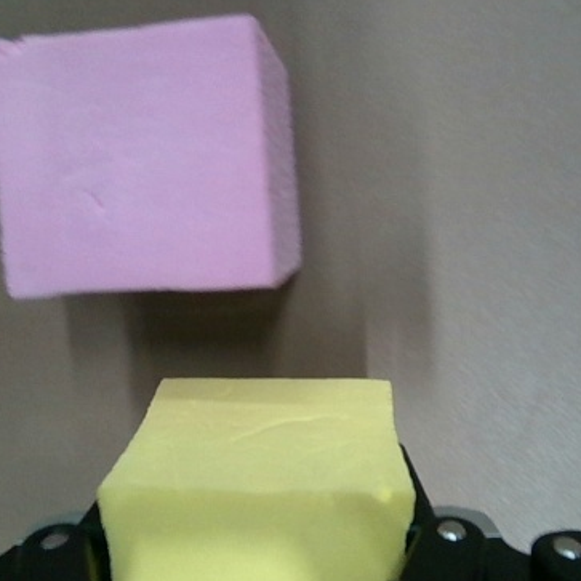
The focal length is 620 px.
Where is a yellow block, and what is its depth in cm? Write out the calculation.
Pixel: (255, 501)
Edge pixels: (100, 502), (412, 502)
Apparent size = 412 - 100 = 312 px
True size ≈ 5.8 cm
Distance = focal length · true size / apparent size = 620 · 5.8 / 312 = 11.5 cm
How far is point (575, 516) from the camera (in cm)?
18.8
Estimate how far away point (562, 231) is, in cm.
18.3
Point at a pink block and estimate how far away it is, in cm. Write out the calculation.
Pixel: (141, 141)
Edge pixels: (130, 29), (156, 288)
Apparent size = √((156 - 130)² + (288 - 29)²) = 260 px
True size ≈ 5.8 cm
Distance = focal length · true size / apparent size = 620 · 5.8 / 260 = 13.8 cm
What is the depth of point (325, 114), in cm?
18.9
